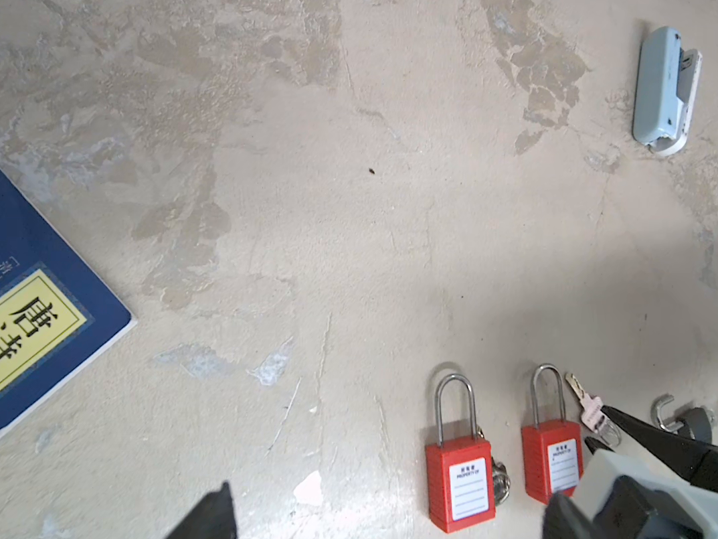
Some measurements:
**Is the shackle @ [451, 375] too far for the gripper's fingertips, given they can travel 4.1 inches at most? Answer yes or no.**
yes

**To get the shackle onto the red padlock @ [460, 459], is the required image direction down or up?**
down

**Assuming the shackle stays put, should the pale blue stapler be carried down or up in the picture to reach it?**
down

**For the pale blue stapler, the stationary target, which direction must the shackle be moved horizontally in the image?**
right

**To keep away from the red padlock, should the gripper head left or head right?**
left

